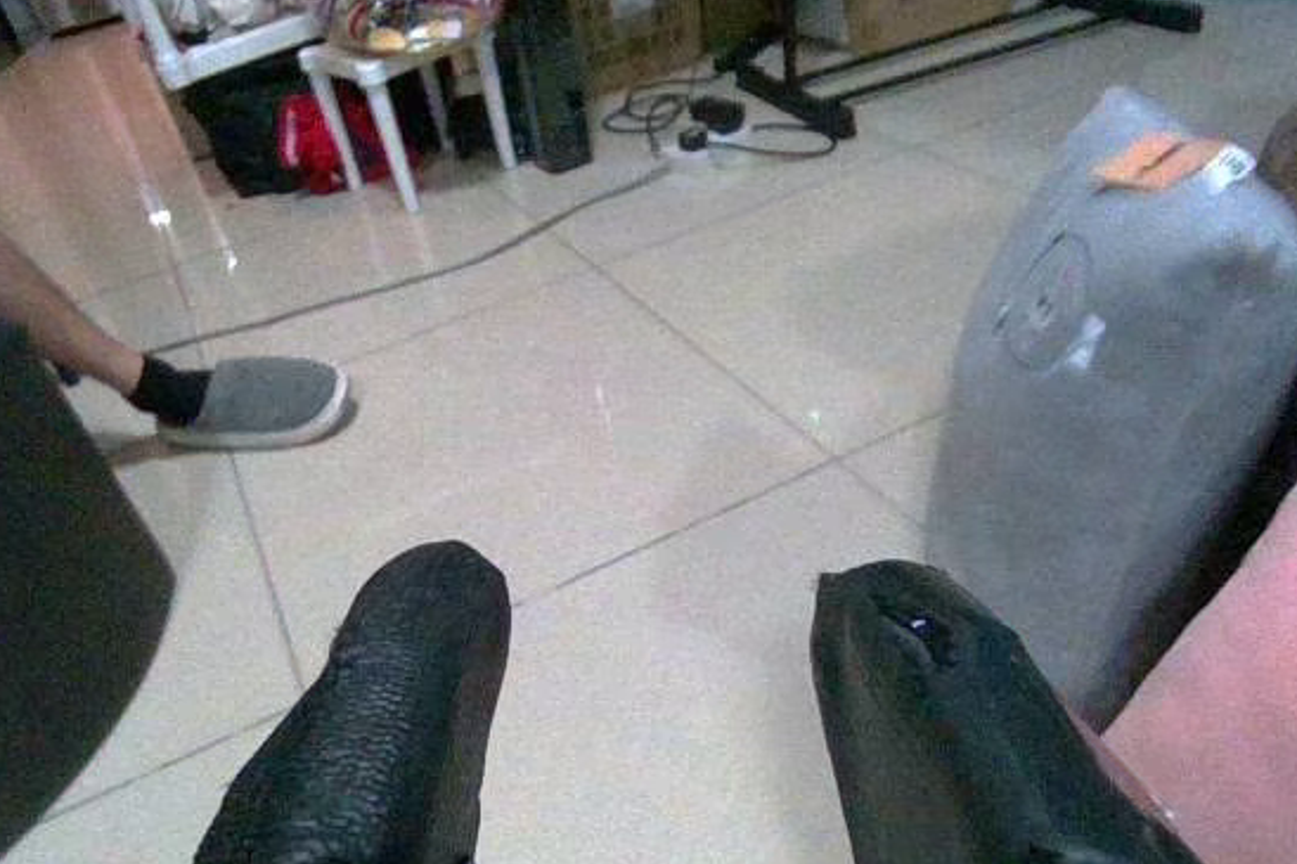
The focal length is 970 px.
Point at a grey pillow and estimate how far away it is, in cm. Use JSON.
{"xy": [1134, 377], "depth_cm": 49.3}
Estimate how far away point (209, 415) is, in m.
1.183
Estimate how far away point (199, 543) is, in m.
1.088
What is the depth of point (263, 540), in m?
1.070
